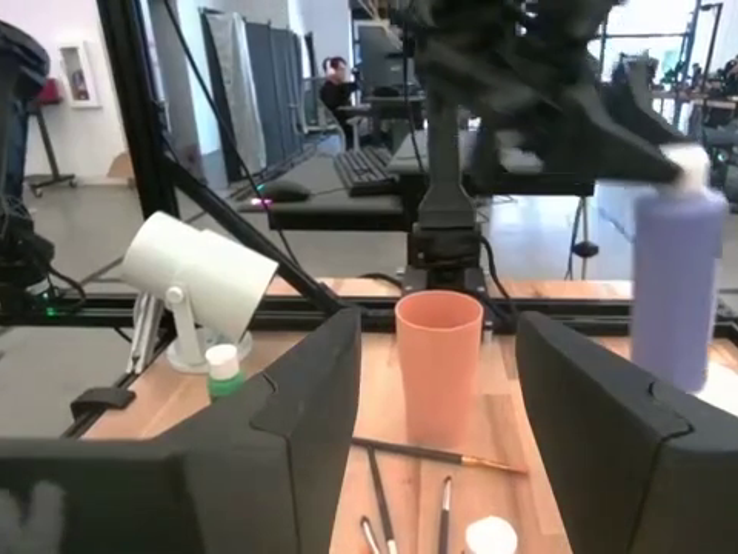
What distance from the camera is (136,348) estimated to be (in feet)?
2.031

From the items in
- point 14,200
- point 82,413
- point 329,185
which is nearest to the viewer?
point 82,413

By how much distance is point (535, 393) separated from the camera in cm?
9.1

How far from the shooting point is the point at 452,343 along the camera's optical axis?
1.342 feet

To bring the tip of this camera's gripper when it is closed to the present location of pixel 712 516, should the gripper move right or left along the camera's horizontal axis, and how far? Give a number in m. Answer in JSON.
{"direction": "right", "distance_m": 0.017}

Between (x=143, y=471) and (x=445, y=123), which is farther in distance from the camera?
(x=445, y=123)

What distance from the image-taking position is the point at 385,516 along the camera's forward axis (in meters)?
0.388

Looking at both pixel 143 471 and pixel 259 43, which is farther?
pixel 259 43

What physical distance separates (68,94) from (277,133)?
1971 mm

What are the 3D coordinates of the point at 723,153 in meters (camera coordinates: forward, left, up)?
(4.220, -3.160, 1.102)

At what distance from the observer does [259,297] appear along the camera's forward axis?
0.564 m

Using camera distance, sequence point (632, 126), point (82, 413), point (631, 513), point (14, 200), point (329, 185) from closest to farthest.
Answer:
point (631, 513), point (632, 126), point (82, 413), point (14, 200), point (329, 185)

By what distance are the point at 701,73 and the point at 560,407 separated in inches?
215.98

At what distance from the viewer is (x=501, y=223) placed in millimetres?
3998

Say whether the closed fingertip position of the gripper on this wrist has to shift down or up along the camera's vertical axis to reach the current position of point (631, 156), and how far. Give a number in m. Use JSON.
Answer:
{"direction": "up", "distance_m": 0.090}

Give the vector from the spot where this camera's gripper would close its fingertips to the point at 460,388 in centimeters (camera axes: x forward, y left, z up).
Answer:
(32.7, -6.4, -7.9)

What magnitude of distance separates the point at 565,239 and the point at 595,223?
491 millimetres

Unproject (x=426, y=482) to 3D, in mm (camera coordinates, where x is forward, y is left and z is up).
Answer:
(421, -50, -175)

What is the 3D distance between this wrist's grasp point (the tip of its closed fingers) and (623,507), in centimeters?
4.9

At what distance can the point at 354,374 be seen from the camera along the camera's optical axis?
3.82 inches

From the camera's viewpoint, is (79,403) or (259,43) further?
(259,43)

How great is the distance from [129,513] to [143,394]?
58.6 cm

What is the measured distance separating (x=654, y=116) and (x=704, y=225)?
8.0 cm

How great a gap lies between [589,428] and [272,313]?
645mm

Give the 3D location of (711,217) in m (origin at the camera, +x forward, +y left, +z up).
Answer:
(0.278, -0.200, 0.035)

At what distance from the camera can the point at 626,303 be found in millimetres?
666

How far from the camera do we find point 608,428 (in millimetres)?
66
